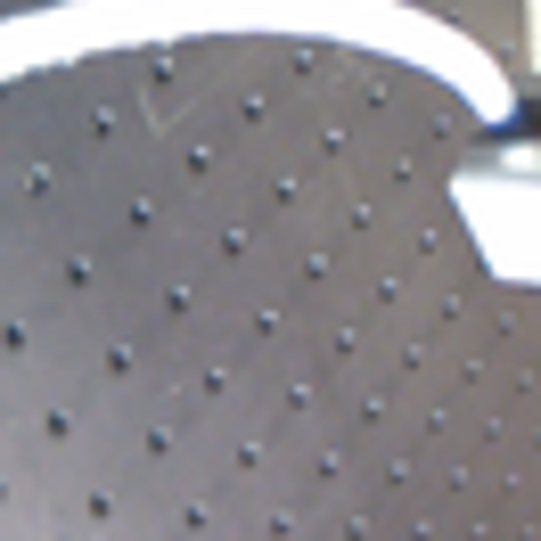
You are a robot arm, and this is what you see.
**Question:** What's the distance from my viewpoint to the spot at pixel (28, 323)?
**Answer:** 24.8 cm

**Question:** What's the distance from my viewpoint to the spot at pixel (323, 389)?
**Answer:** 31.0 cm

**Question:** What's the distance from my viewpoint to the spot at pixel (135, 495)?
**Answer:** 27.0 cm

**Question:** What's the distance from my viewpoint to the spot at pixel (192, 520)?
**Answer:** 28.6 cm

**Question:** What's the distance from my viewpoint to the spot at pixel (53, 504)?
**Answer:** 25.4 cm

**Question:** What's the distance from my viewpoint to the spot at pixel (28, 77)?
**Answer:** 24.5 cm

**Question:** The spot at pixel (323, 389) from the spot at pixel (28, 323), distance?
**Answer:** 11.1 cm

